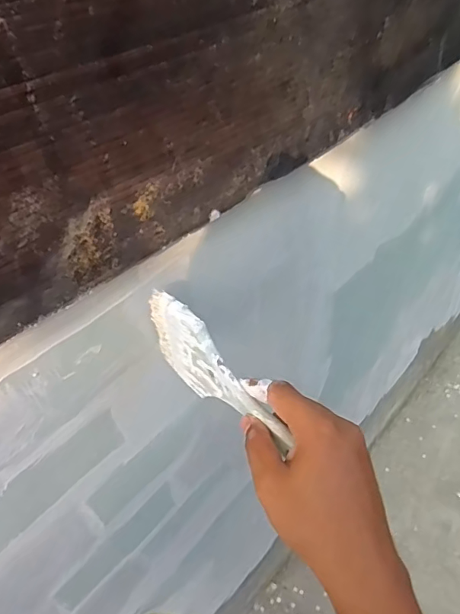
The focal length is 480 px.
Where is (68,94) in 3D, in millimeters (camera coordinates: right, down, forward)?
(-90, -118, 267)

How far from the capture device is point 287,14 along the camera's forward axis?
1.186ft

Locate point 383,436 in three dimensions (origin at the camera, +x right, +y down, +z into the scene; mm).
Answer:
(532, 448, 1669)

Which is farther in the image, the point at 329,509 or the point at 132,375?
the point at 132,375

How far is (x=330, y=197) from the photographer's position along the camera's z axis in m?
0.616

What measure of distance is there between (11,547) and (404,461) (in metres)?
1.425

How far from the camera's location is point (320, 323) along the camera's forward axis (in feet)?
2.528

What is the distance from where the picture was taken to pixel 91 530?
0.531m

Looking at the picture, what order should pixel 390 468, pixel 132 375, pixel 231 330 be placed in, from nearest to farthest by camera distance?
pixel 132 375, pixel 231 330, pixel 390 468

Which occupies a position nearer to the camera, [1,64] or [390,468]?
[1,64]

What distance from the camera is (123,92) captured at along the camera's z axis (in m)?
0.291

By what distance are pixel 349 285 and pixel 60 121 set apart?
2.033ft

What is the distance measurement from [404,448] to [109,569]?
4.175 feet

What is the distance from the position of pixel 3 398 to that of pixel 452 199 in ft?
3.313

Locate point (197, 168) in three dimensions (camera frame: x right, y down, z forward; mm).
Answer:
(-24, -105, 364)

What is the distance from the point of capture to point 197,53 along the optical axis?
0.317 meters

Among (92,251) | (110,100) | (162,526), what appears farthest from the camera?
(162,526)

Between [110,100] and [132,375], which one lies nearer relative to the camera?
[110,100]

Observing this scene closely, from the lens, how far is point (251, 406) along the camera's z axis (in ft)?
1.193

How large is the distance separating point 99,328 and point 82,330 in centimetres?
1.7

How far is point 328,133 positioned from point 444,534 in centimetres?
138.9

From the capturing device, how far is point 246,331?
1.947 ft

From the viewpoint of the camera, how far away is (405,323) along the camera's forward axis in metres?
1.232
